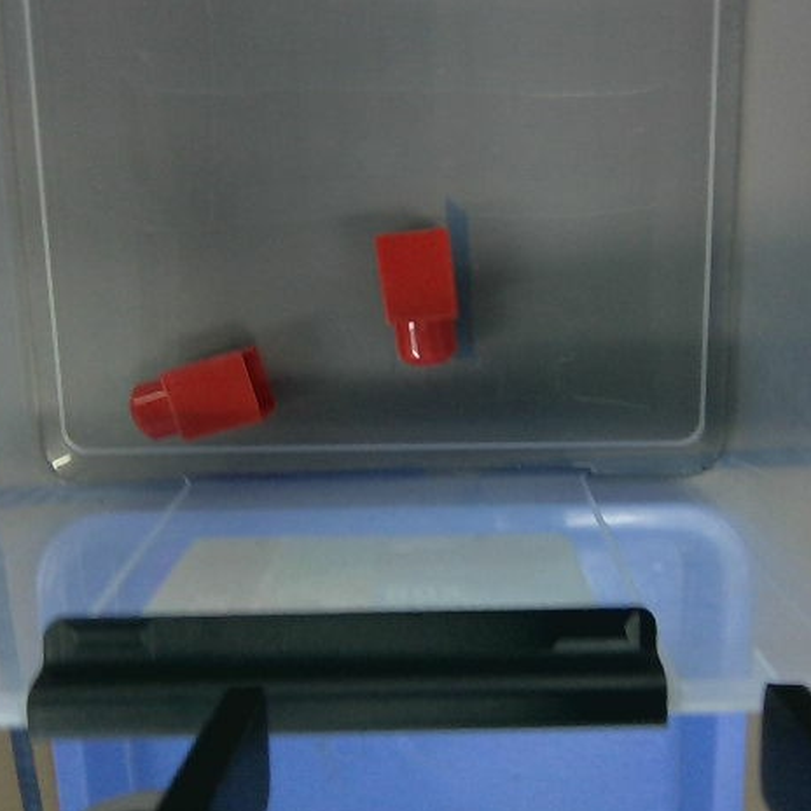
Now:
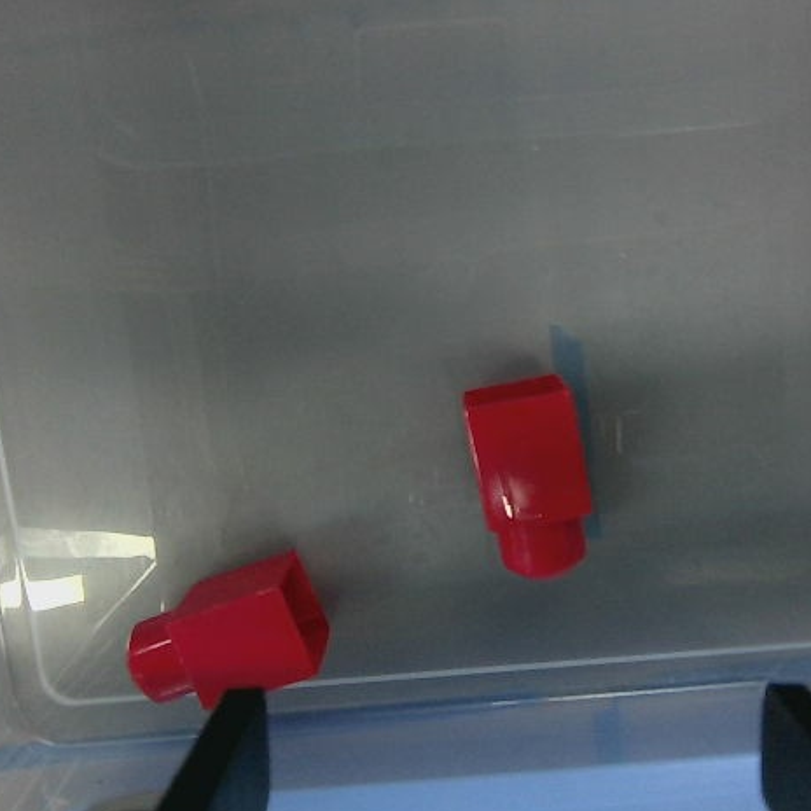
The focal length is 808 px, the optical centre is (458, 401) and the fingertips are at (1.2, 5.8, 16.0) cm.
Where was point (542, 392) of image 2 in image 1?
[432, 236]
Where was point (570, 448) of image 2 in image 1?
[446, 269]
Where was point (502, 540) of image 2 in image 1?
[398, 334]
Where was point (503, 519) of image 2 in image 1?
[399, 317]
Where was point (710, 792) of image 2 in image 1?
[539, 526]
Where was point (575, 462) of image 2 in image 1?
[449, 279]
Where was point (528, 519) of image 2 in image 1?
[415, 317]
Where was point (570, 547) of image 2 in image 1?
[445, 345]
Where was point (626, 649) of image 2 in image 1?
[487, 438]
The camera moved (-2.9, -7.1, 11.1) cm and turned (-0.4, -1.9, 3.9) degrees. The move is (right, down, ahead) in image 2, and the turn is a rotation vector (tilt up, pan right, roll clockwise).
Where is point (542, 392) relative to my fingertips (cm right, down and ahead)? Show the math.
In image 1: (432, 236)
Lens distortion: small
Without the rotation = (432, 236) rotated by (0.4, 1.9, -3.9) degrees = (447, 231)
Parallax in y = 231 - 392 = -161 px
Pixels from centre = 231 - 401 = -170 px
Depth = (focal length * move down - pixels from centre * move ahead) / parallax = (808 * (-7.1) - (-170) * 11.1) / (-161) = (-5736.8 - (-1887)) / (-161) = -3849.8 / (-161) = 23.9 cm
Right of the camera = (x - centre x) * depth / focal length = (542 - 458) * 23.9 / 808 = 2.5 cm
Down from the camera = (y - centre y) * depth / focal length = (392 - 401) * 23.9 / 808 = -0.3 cm
Offset = (right, down, depth) - fingertips = (2.5, -0.3, 23.9) - (1.2, 5.8, 16.0) = (1.3, -6.1, 7.9) cm
Would the fingertips close on that exact spot? no
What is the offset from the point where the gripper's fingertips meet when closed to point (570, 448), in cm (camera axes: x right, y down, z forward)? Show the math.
In image 1: (446, 269)
Lens distortion: small
Without the rotation = (446, 269) rotated by (0.4, 1.9, -3.9) degrees = (464, 263)
Parallax in y = 263 - 448 = -185 px
Pixels from centre = 263 - 401 = -138 px
Depth = (focal length * move down - pixels from centre * move ahead) / parallax = (808 * (-7.1) - (-138) * 11.1) / (-185) = (-5736.8 - (-1531.8)) / (-185) = -4205 / (-185) = 22.7 cm
Right of the camera = (x - centre x) * depth / focal length = (570 - 458) * 22.7 / 808 = 3.1 cm
Down from the camera = (y - centre y) * depth / focal length = (448 - 401) * 22.7 / 808 = 1.3 cm
Offset = (right, down, depth) - fingertips = (3.1, 1.3, 22.7) - (1.2, 5.8, 16.0) = (1.9, -4.5, 6.7) cm
Would the fingertips close on that exact spot? no
